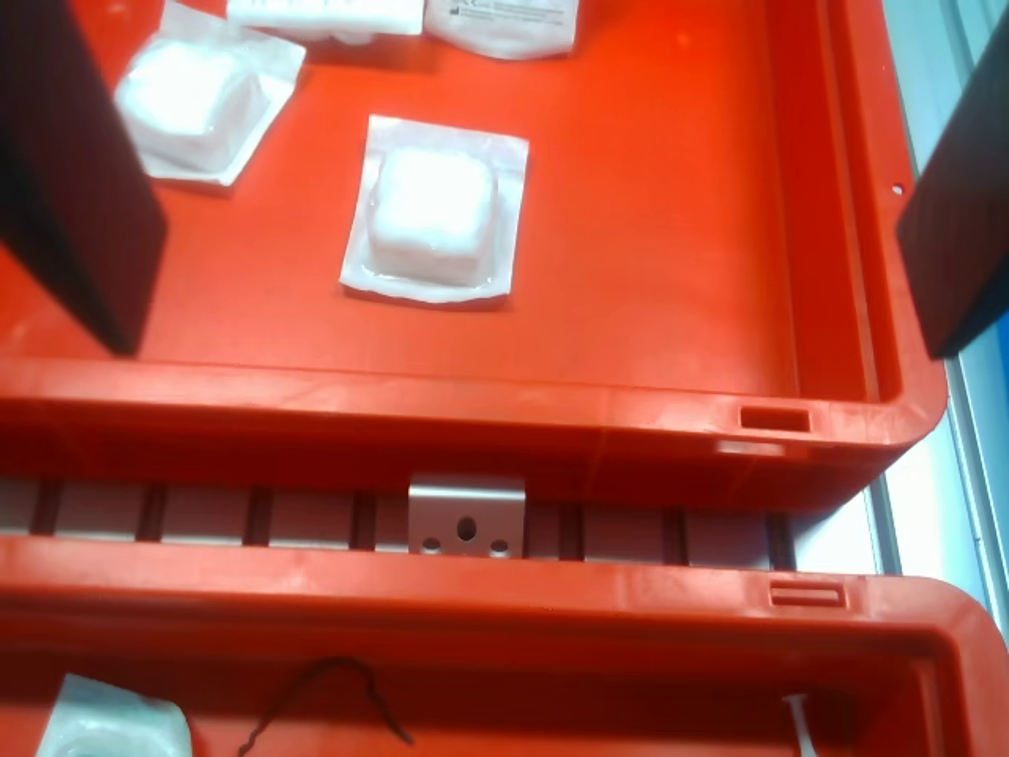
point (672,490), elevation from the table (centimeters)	2.4
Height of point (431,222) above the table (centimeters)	2.7
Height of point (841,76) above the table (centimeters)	6.9
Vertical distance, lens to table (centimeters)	35.7
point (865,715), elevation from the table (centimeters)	1.8
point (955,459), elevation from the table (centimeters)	0.0
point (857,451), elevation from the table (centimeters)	7.1
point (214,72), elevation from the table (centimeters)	2.5
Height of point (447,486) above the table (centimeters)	3.9
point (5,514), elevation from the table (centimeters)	0.0
